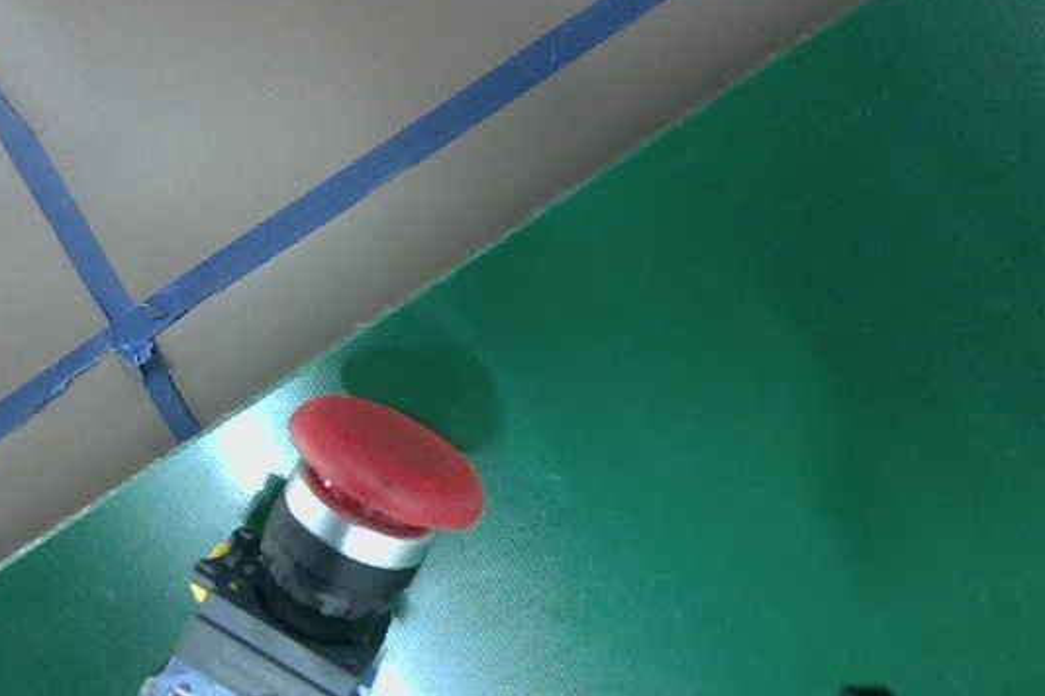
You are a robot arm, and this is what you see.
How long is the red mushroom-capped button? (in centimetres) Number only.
3.6

